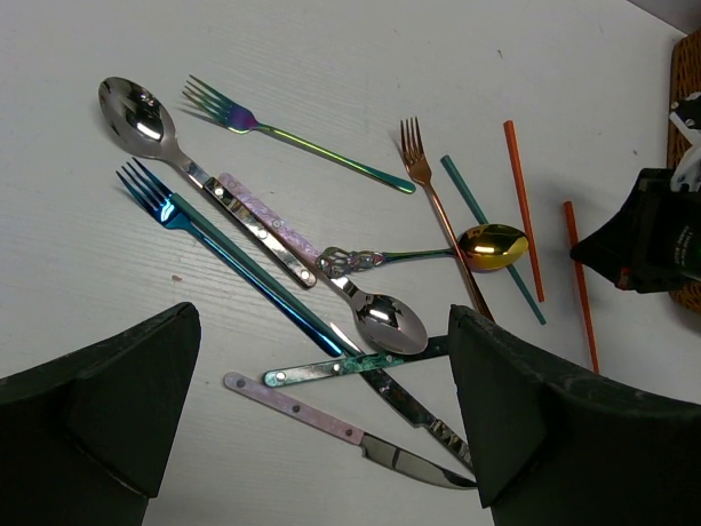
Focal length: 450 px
(1) Say the depth of the point at (539, 18). Report lengths in m.
Solution: Around 0.517 m.
(2) Which is farther out, the point at (77, 21) or the point at (576, 105)?
Solution: Looks like the point at (576, 105).
(3) In the actual world, the point at (168, 511) is how far from the point at (576, 105) (m)?
Solution: My estimate is 0.558 m.
(4) camera to the point at (192, 408) distance pls
Report lengths in m.
Solution: Depth: 0.315 m.
(5) Who's farther from the camera here, the point at (168, 511) or the point at (555, 239)?
Solution: The point at (555, 239), I'd say.
